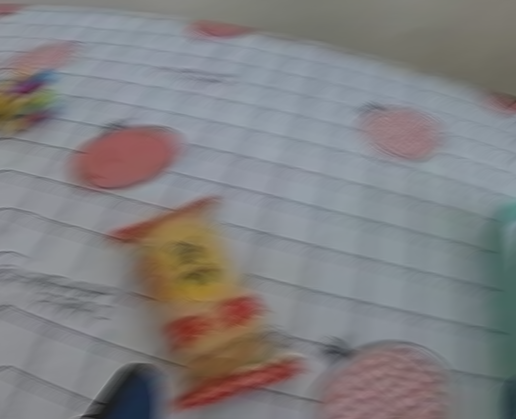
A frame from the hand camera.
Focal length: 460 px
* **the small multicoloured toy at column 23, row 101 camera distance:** 29.0 cm
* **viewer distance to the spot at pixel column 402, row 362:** 20.6 cm
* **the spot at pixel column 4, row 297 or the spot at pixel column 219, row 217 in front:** the spot at pixel column 4, row 297
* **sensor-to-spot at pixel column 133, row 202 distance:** 26.6 cm
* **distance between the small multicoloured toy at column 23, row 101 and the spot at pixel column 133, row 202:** 12.1 cm
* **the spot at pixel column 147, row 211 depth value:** 26.1 cm
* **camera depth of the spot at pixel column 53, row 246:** 23.9 cm
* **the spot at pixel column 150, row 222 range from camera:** 22.4 cm
